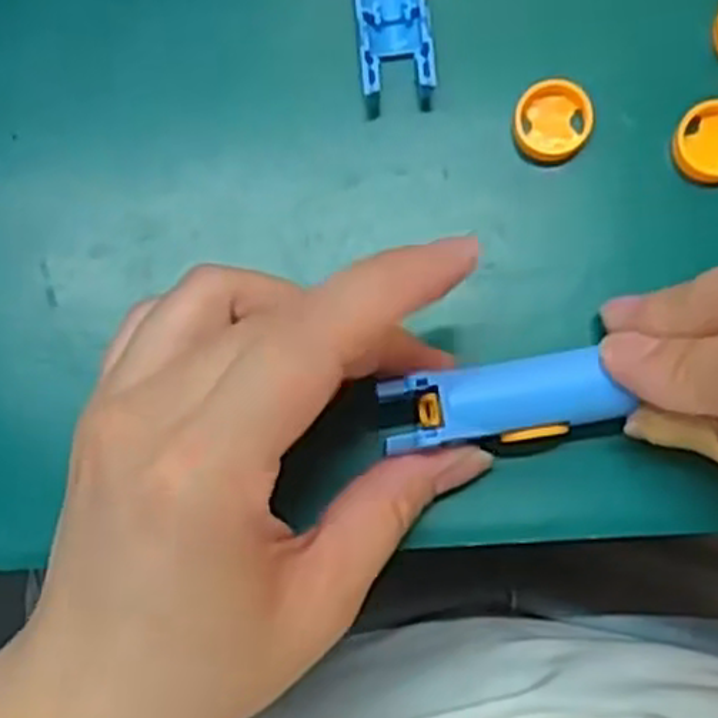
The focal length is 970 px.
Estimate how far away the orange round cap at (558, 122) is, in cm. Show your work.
Edges: (553, 78), (553, 166)
True size ≈ 2.3 cm
Apparent size = 166 - 78 = 88 px
Distance = focal length × true size / apparent size = 970 × 2.3 / 88 = 25.4 cm
